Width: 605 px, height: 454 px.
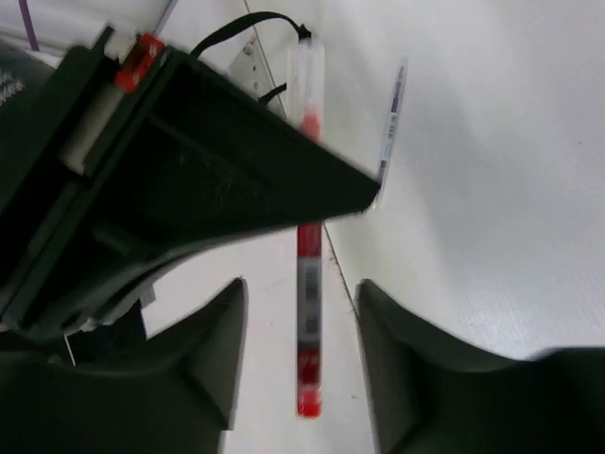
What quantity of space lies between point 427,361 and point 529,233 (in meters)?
0.284

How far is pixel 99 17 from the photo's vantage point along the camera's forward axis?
26.33 inches

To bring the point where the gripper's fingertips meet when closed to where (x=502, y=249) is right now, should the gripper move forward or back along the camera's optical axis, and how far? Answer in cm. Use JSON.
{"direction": "forward", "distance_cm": 16.9}

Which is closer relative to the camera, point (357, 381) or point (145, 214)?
point (145, 214)

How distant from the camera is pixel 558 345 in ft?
0.963

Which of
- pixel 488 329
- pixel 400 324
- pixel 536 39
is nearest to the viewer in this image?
pixel 400 324

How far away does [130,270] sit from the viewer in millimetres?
121

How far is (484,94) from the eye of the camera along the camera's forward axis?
0.318m

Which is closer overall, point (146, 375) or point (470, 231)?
point (146, 375)

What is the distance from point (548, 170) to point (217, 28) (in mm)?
506

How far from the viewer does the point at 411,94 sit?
364 mm

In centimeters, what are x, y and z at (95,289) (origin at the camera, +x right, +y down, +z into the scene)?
(-6.8, 1.8, 11.7)

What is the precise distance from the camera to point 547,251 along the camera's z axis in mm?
294

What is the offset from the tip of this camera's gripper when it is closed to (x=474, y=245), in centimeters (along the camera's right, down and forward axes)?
(15.1, -0.9, 18.5)

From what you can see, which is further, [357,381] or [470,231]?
[357,381]

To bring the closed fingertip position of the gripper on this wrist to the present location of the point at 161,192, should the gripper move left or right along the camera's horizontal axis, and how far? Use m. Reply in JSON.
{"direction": "left", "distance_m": 0.047}

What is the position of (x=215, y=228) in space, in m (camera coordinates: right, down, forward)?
(-0.032, -0.001, 0.125)

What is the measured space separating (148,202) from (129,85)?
3.6 centimetres

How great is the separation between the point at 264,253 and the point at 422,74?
307 millimetres

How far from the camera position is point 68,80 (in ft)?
0.347

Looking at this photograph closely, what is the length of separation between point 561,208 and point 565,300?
0.072 meters

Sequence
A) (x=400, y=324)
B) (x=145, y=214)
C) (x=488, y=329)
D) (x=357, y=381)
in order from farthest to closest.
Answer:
(x=357, y=381), (x=488, y=329), (x=145, y=214), (x=400, y=324)

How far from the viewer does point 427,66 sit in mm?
351

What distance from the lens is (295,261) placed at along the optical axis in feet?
1.604

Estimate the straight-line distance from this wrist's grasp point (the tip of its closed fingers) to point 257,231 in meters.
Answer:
0.034

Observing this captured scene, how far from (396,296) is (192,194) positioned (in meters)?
0.309

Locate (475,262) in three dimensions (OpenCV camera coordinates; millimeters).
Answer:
(150, 28, 335)
